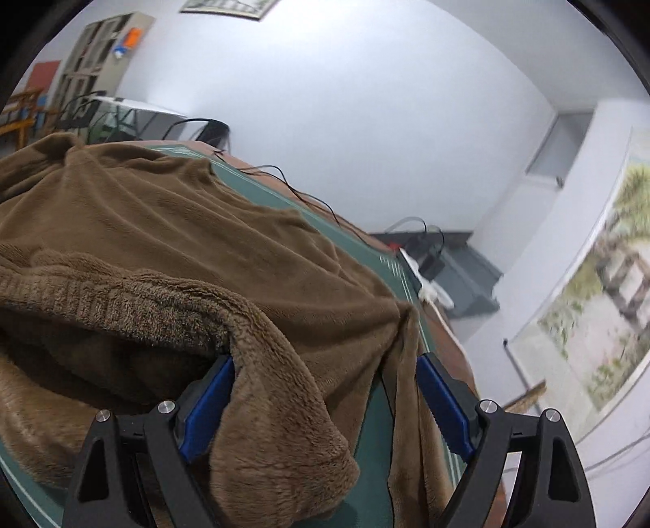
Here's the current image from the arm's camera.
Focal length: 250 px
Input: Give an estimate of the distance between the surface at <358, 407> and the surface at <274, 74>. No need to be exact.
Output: 95 inches
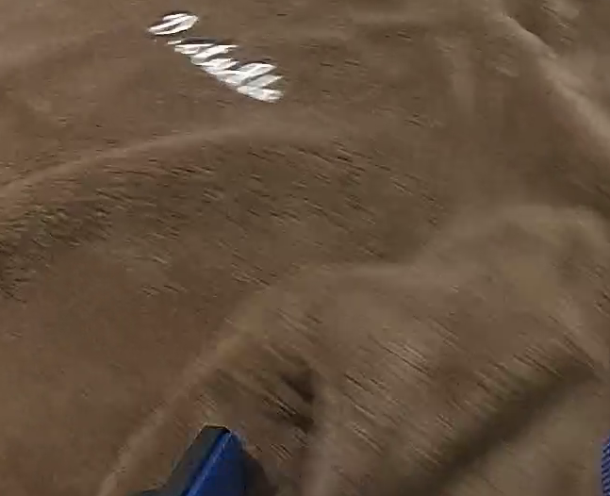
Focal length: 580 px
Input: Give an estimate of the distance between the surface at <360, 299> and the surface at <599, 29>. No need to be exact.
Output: 6 inches
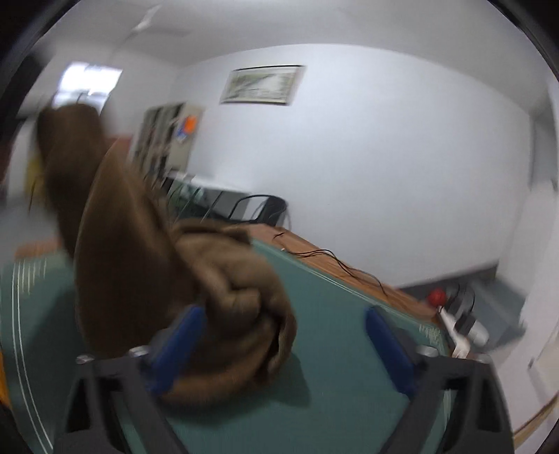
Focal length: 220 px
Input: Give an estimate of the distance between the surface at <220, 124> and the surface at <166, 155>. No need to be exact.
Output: 40 inches
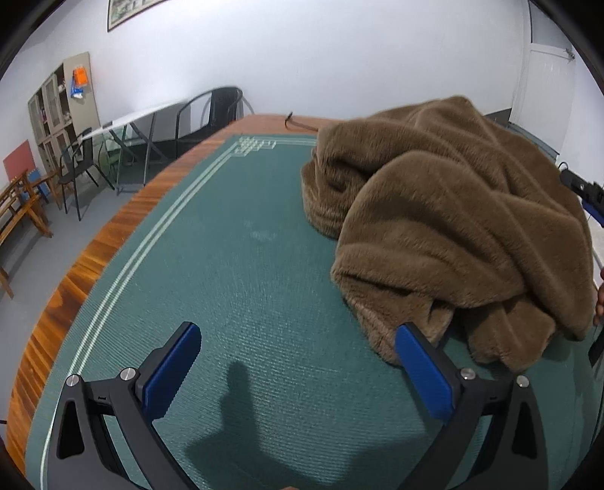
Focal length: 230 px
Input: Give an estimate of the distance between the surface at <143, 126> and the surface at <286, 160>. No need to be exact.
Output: 84 inches
